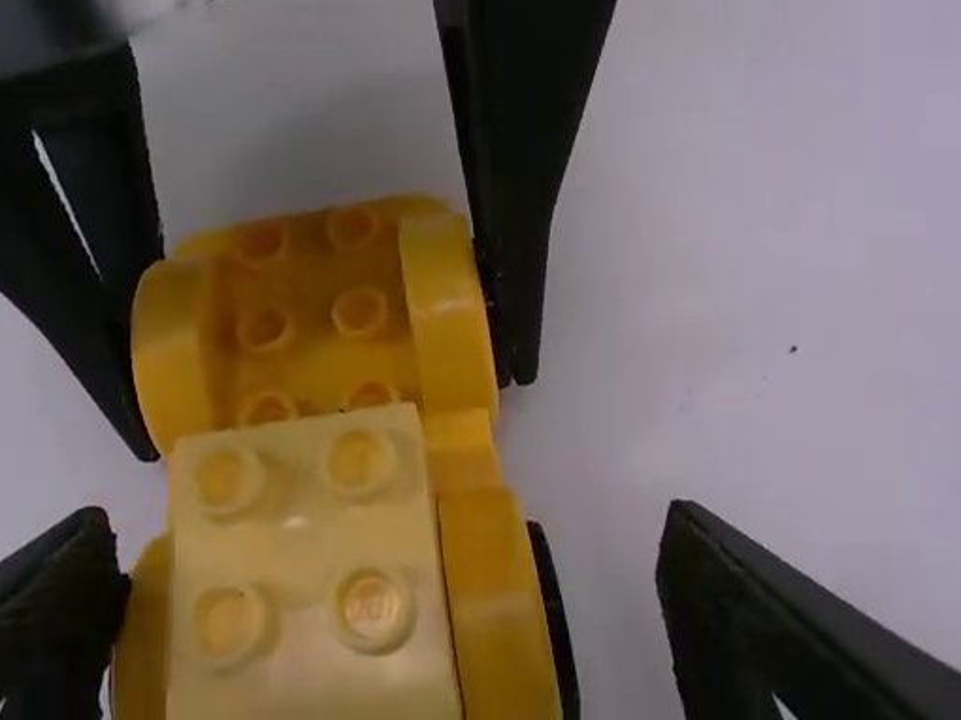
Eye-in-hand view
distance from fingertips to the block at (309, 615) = 1.5 cm
